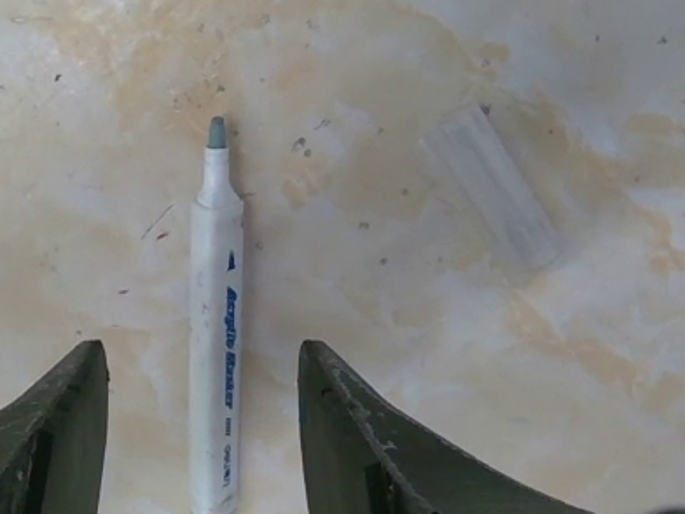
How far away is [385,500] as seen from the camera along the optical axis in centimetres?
7.7

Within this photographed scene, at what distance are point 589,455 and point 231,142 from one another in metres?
0.121

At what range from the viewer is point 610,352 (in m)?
0.196

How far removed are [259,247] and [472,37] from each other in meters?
0.068

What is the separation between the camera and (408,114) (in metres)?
0.176

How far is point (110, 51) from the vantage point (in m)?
0.170

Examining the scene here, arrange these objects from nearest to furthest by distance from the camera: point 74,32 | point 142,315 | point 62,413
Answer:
point 62,413, point 74,32, point 142,315

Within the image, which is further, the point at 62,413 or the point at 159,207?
the point at 159,207

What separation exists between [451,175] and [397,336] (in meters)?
0.043

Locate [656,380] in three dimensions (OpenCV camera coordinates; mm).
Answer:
(75, 30, 198)

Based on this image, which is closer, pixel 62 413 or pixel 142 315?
pixel 62 413

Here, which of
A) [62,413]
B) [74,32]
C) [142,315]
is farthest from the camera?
[142,315]

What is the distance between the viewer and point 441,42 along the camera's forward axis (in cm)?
17.1

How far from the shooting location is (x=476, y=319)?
193 mm

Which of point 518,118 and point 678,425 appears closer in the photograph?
point 518,118

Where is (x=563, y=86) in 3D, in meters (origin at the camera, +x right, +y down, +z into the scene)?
(0.048, -0.038, 0.175)

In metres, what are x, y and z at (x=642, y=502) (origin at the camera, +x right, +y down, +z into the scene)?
(0.076, 0.064, 0.210)

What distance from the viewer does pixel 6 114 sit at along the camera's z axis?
17.4 centimetres

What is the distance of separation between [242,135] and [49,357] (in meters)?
0.081

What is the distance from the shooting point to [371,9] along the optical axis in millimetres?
169

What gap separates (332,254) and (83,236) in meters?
0.063

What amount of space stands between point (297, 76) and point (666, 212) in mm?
90

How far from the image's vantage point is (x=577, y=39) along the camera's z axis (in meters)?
0.172
